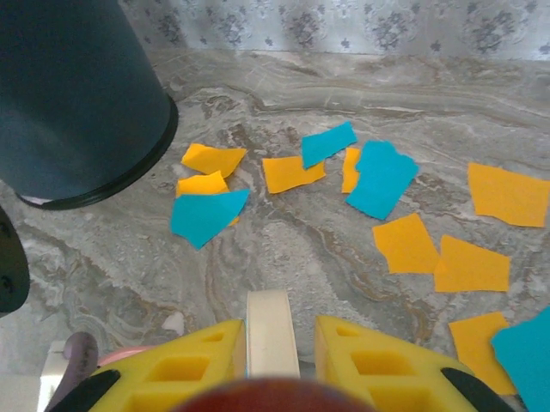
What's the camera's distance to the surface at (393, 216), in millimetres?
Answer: 307 millimetres
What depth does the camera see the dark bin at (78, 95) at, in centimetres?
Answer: 32 centimetres
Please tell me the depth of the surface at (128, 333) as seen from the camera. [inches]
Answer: 11 inches
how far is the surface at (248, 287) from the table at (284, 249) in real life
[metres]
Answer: 0.05 metres
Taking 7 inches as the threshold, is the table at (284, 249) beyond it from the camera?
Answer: yep
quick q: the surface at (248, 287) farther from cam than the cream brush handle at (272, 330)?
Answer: yep
